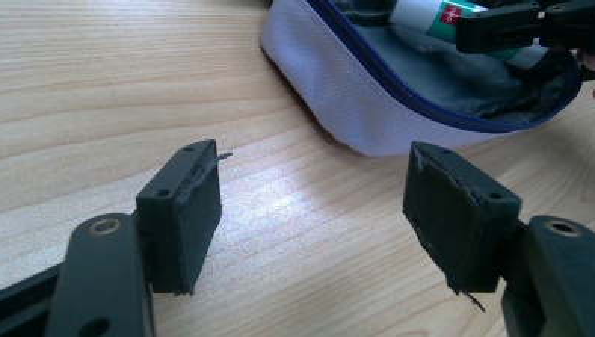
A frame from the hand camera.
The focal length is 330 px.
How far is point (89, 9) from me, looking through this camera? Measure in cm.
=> 14.6 cm
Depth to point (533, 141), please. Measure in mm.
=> 240 mm
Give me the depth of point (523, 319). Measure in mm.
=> 62 mm
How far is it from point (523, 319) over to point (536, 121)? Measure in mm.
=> 148 mm
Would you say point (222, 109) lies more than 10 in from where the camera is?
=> No
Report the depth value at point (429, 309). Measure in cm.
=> 13.3 cm
